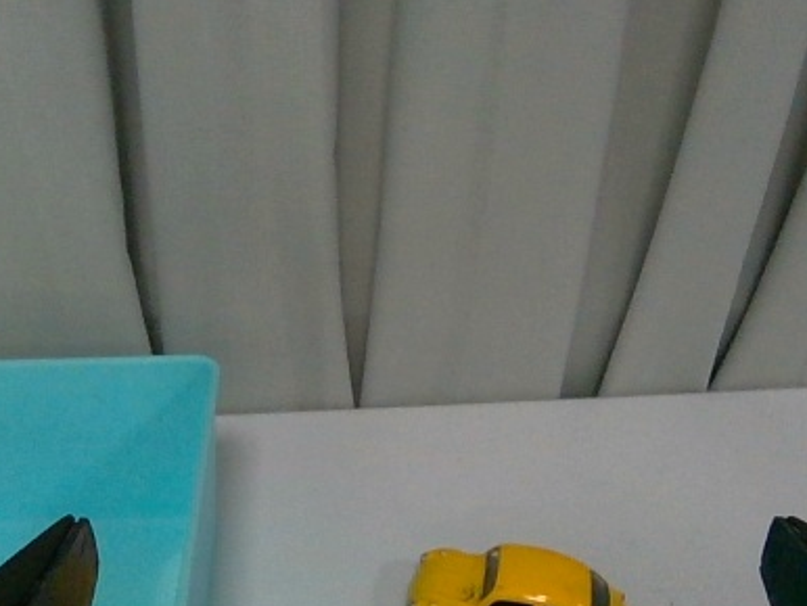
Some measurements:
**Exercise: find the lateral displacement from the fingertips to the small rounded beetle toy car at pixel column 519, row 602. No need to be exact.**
7 cm to the right

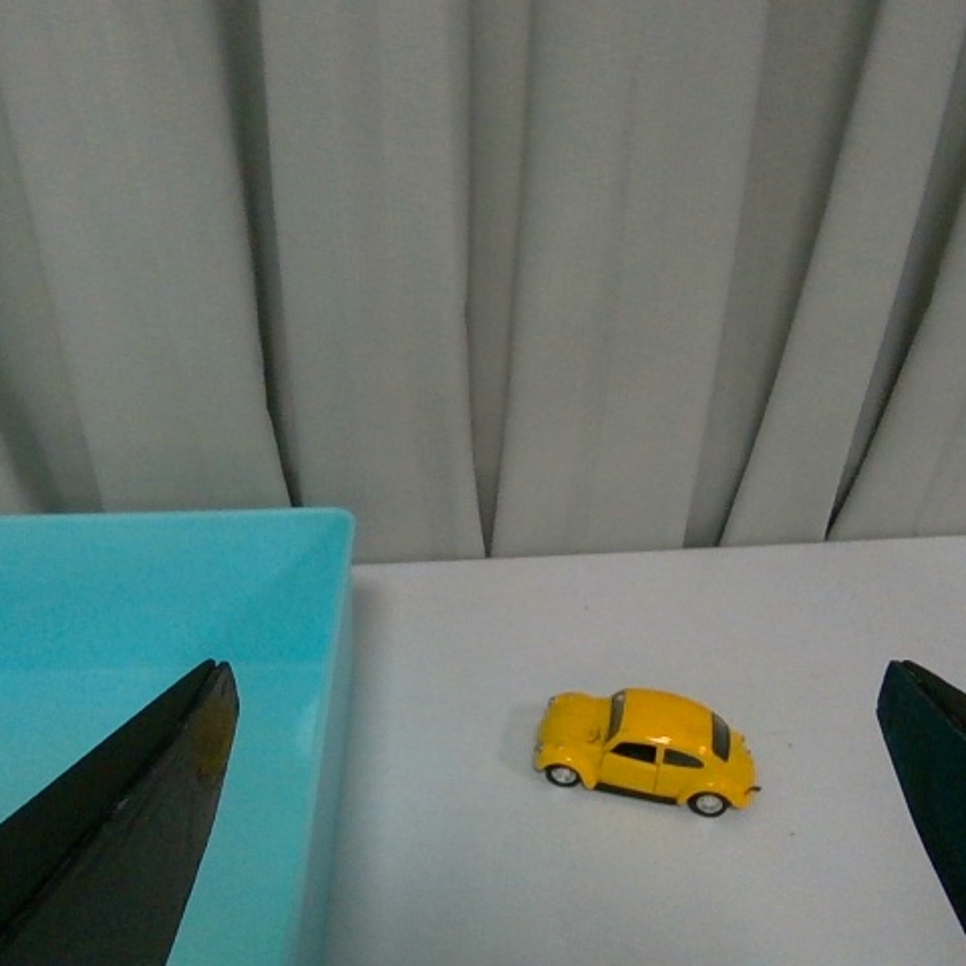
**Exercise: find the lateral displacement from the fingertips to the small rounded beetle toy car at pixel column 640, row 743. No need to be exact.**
7 cm to the right

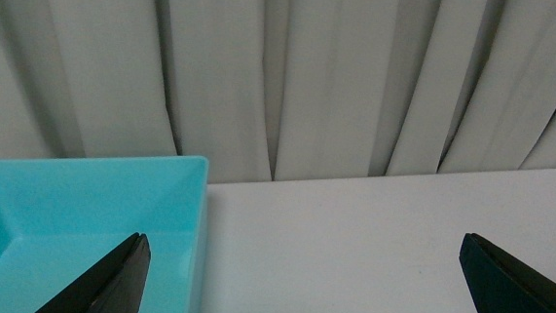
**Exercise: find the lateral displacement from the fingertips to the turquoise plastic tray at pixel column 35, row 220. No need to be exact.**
27 cm to the left

